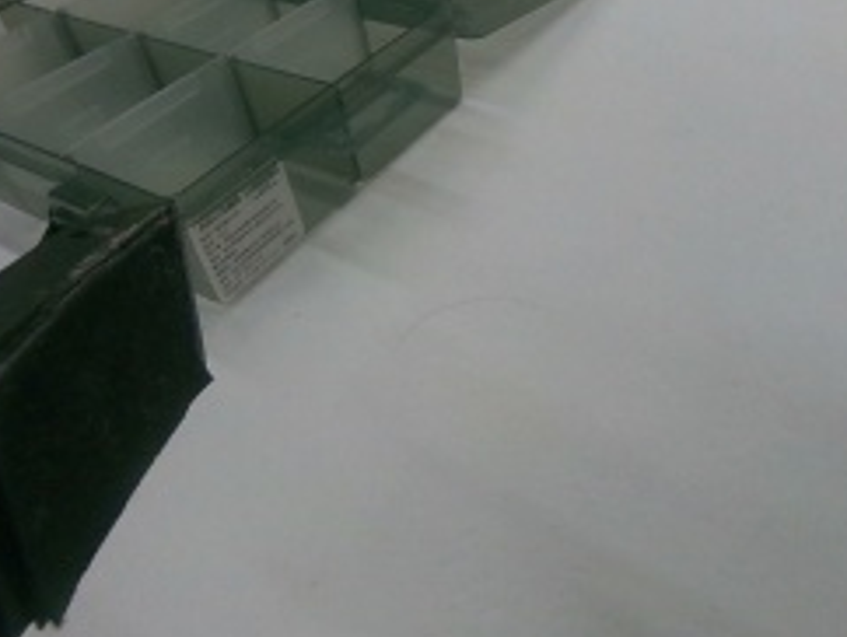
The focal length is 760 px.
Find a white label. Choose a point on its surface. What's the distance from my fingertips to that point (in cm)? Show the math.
Where the fingertips would meet: at (580, 288), depth: about 11.2 cm
White label: at (246, 232), depth: about 22.0 cm
Ahead = object depth - fingertip depth = 22.0 - 11.2 = 10.8 cm
Right of the fingertips: about -8.8 cm
Down from the fingertips: about -1.0 cm
Straight-line distance = sqrt(ahead^2 + right^2 + down^2) = sqrt(10.8^2 + (-8.8)^2 + (-1.0)^2) = 14.0 cm
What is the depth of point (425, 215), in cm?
25.0
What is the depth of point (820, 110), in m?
0.28
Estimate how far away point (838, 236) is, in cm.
22.6
